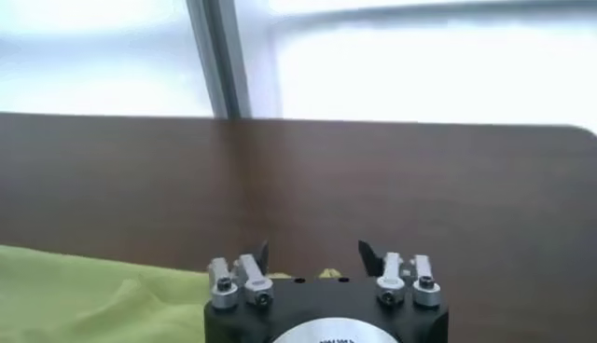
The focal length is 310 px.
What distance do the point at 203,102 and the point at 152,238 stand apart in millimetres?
514

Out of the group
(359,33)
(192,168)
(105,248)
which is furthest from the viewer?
(359,33)

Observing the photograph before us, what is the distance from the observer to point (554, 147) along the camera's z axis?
1.337 ft

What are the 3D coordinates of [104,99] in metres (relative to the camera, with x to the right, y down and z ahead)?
(-0.527, -0.209, 0.815)

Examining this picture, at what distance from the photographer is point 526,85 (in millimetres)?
617

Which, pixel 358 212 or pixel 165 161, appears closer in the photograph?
pixel 358 212

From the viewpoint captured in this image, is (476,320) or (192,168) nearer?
(476,320)

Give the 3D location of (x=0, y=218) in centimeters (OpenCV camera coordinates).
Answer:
(-37.7, 5.2, 38.3)

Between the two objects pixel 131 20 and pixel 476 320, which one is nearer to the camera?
pixel 476 320

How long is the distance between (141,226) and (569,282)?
0.420 metres

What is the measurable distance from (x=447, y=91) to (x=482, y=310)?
52.9 cm

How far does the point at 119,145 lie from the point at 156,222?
0.802 ft

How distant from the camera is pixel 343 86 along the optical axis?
0.687 m

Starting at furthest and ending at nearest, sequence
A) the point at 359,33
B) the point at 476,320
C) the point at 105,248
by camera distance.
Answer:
the point at 359,33, the point at 105,248, the point at 476,320

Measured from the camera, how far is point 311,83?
0.698 meters

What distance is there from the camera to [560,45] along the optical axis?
57.2 cm

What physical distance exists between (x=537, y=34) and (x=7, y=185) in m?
0.925

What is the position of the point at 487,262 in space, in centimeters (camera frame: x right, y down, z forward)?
(16.9, 7.7, 27.6)

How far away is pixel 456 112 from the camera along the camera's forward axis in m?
0.669

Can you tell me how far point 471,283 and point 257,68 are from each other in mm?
611

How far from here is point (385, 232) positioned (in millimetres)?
315

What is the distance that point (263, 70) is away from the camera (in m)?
0.705

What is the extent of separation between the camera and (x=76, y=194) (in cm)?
41.9
